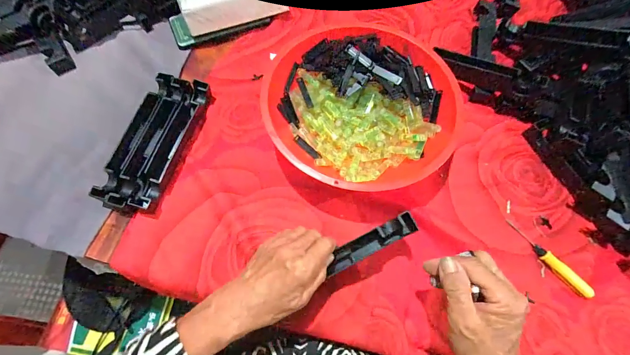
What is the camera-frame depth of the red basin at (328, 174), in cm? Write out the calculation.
Opposite edges: (260, 103), (463, 103)
Actual size parallel to the image plane: about 27.6 cm
Apparent size = 463 - 260 = 203 px
Focal length: about 310 px
Depth = focal length * actual size / apparent size = 310 * 27.6 / 203 = 42.1 cm
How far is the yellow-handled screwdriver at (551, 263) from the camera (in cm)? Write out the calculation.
Opposite edges: (505, 220), (592, 297)
Actual size parallel to the image plane: about 14.8 cm
Apparent size = sqrt((592 - 505)^2 + (297 - 220)^2) = 116 px
Depth = focal length * actual size / apparent size = 310 * 14.8 / 116 = 39.6 cm
